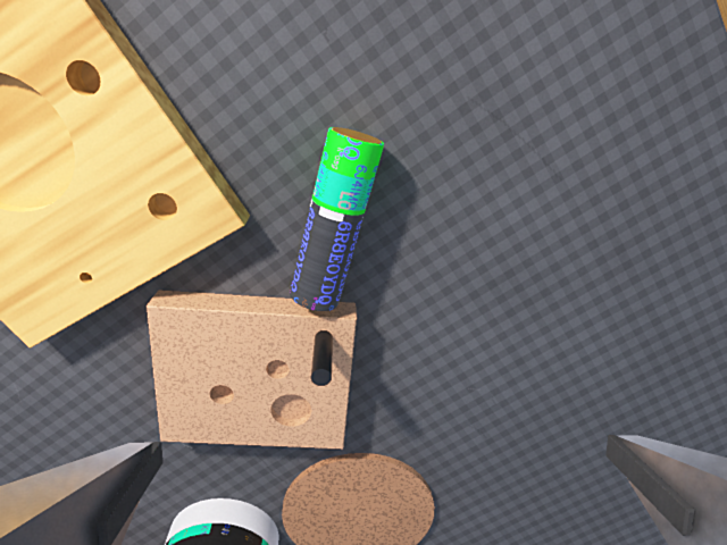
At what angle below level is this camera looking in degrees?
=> 65
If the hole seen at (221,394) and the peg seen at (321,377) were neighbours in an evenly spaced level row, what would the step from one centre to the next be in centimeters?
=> 5.5
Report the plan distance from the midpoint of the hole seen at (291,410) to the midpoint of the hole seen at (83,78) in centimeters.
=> 15.6
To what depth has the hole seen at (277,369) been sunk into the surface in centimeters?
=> 0.4
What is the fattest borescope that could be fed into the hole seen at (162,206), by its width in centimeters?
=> 1.1
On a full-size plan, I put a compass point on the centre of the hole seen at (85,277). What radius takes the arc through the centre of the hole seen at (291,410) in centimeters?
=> 10.4
